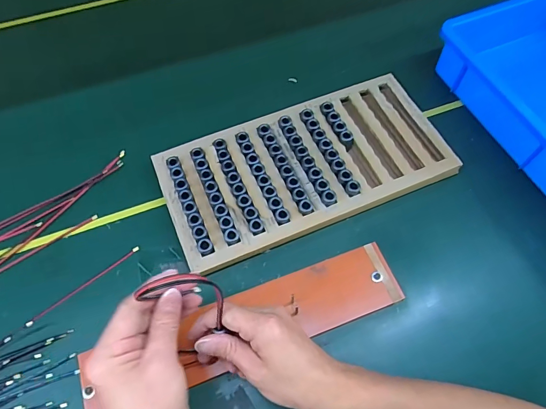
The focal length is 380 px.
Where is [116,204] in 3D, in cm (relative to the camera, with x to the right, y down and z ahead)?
(-19.9, 0.0, 48.1)

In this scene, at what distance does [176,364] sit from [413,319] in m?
0.26

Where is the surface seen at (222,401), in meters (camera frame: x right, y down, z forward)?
(-0.051, 0.200, 0.385)

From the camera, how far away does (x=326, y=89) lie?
1.786 feet

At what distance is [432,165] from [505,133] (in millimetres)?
111

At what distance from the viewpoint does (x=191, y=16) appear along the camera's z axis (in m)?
0.69

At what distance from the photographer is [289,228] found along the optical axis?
44.3 centimetres

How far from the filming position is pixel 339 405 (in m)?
0.32

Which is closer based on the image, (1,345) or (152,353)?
(152,353)

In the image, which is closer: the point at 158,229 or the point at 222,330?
the point at 222,330

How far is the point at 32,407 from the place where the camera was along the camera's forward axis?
37.9cm

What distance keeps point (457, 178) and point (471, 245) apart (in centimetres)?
9.0

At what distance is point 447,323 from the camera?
41.5 centimetres

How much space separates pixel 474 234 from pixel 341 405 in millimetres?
264

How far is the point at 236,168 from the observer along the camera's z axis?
47.5cm

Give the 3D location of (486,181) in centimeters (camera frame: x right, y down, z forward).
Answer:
(27.0, -3.0, 47.8)

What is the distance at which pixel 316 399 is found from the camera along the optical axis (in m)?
0.32

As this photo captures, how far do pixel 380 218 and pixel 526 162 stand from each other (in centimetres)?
19.4

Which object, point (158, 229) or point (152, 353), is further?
point (158, 229)

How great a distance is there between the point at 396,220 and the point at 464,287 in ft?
0.35

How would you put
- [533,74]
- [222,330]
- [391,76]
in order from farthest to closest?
1. [533,74]
2. [391,76]
3. [222,330]

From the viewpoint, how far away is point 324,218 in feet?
1.46

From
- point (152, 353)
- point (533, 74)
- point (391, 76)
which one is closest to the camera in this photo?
point (152, 353)
